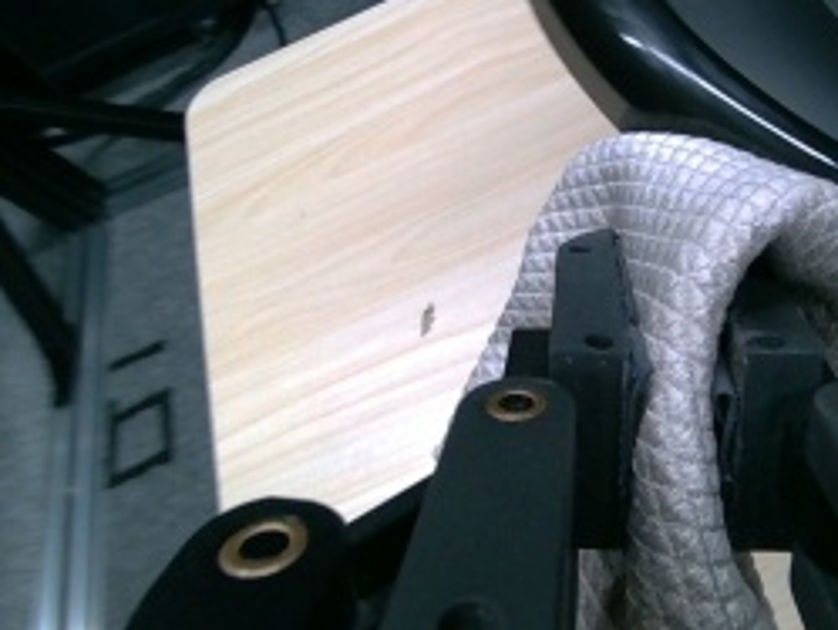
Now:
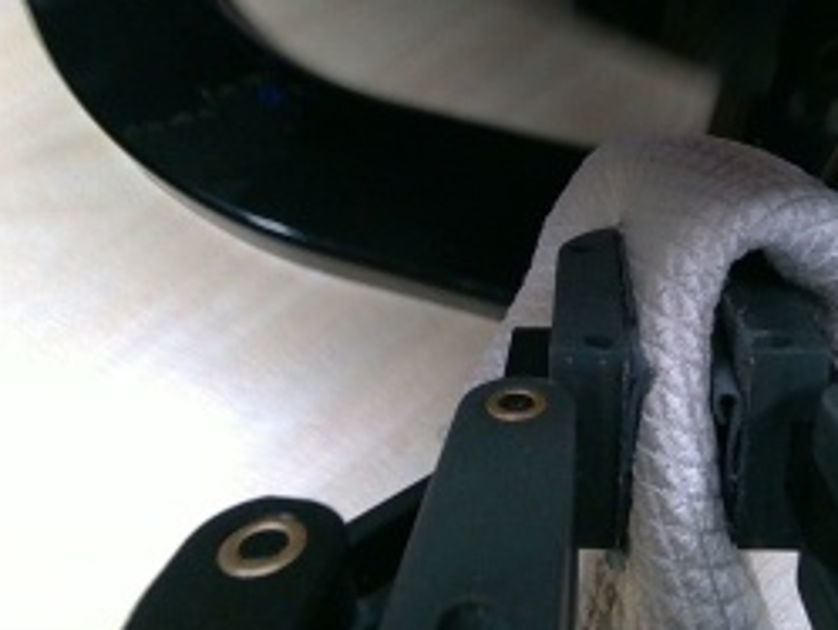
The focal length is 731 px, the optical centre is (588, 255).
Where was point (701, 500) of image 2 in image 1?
moved
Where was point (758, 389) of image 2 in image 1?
on the gripper
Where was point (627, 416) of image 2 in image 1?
on the gripper
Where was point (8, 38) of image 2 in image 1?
hidden
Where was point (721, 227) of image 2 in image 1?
moved
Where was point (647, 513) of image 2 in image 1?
moved
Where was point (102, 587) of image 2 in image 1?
out of view
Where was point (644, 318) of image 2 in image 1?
moved
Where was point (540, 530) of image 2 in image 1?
on the gripper
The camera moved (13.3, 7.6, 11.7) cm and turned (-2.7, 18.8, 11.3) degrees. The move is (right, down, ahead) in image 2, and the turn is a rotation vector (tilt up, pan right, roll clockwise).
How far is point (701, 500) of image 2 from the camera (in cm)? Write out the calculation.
Match in image 1: it moved, so can't triangulate
Depth by eye ≈ 8.1 cm
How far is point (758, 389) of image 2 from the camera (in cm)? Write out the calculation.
Match in image 1: it moves with the camera, so can't triangulate
Depth by eye ≈ 7.8 cm
